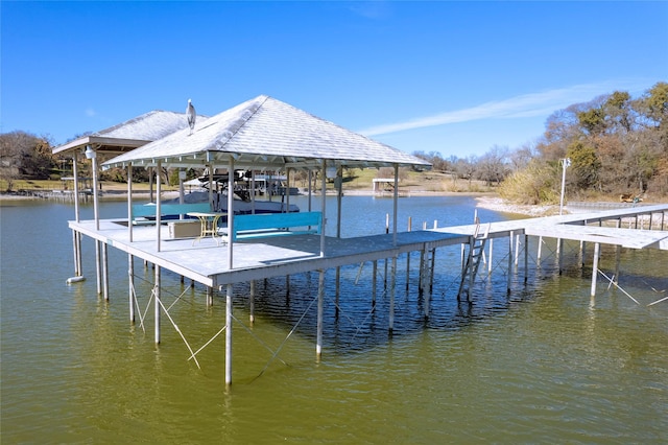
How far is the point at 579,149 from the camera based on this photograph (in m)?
45.0

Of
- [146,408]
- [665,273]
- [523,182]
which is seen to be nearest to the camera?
[146,408]

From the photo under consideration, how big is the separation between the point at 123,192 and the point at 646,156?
6445cm

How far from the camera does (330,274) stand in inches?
704

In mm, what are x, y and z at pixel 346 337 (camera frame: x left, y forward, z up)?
(-313, 11258, -3004)

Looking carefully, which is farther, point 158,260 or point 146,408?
point 158,260

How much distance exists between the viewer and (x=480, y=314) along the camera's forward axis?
527 inches

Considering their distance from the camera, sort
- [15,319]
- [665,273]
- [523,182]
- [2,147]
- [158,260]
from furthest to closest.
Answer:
[2,147] > [523,182] > [665,273] > [15,319] > [158,260]

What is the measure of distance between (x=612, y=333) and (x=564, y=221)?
349 inches

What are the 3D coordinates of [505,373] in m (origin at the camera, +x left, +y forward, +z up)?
(-3.76, 9.46, -3.30)

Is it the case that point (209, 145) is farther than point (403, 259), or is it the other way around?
point (403, 259)

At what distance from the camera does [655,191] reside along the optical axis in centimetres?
4234

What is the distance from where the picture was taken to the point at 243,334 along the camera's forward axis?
11219 mm

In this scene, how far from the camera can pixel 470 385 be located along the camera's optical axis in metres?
8.89

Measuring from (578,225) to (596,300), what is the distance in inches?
248

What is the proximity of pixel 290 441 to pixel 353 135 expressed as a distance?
7.68 metres

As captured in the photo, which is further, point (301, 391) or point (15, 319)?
point (15, 319)

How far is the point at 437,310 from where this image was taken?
1370 cm

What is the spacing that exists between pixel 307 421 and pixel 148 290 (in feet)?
31.6

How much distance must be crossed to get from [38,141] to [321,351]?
77571mm

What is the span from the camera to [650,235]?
51.2ft

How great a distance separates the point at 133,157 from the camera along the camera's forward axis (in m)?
11.0

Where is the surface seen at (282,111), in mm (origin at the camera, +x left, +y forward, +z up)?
(1346, 11258, 2895)
